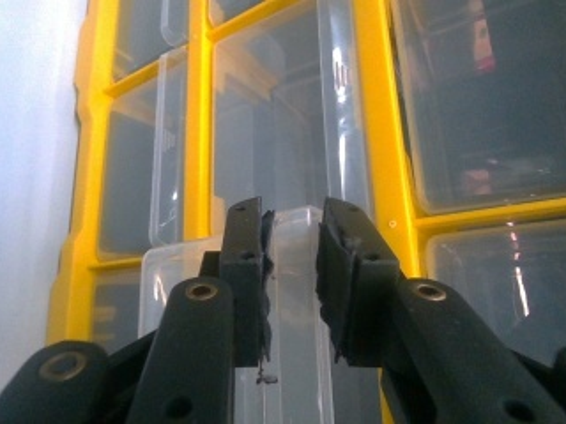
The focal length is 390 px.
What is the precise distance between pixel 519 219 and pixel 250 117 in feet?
0.40

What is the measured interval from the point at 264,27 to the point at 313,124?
0.07 m

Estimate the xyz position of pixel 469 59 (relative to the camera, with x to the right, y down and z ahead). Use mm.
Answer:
(68, -56, 145)

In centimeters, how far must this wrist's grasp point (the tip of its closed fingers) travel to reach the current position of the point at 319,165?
5.9

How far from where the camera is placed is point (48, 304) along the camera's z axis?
0.742ft

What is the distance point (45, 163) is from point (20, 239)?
0.05 m

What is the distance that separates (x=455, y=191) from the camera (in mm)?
136

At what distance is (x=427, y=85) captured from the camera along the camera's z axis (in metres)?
0.15

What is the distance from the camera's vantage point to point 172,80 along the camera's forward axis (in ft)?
0.69

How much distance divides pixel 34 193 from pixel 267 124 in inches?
6.25

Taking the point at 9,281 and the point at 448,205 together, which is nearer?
the point at 448,205

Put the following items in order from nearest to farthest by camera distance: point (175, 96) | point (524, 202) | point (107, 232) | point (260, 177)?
point (524, 202), point (260, 177), point (175, 96), point (107, 232)

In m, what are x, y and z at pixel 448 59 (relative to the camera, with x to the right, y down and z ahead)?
(0.061, -0.057, 0.148)

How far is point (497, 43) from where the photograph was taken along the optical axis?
0.14m

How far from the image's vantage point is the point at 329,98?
156 mm

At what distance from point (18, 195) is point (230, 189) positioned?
0.459 feet

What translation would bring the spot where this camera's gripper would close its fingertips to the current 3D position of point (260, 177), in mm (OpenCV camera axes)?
(-11, -22, 66)

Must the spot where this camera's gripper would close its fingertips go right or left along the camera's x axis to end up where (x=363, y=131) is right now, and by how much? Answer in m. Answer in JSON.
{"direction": "right", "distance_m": 0.031}

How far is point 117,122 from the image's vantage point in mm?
249

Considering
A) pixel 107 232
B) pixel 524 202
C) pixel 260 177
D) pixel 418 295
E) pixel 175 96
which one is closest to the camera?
pixel 418 295

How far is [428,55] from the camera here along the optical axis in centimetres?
15.2

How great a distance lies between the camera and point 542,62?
5.27 inches

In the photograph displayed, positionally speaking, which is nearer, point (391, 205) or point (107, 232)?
point (391, 205)

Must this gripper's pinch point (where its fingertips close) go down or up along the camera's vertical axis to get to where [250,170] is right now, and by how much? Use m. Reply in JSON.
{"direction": "up", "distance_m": 0.026}

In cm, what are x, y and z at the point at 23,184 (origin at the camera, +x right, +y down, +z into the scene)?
(-16.0, -1.7, 22.5)

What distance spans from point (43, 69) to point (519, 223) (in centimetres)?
28.3

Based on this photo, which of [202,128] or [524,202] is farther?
[202,128]
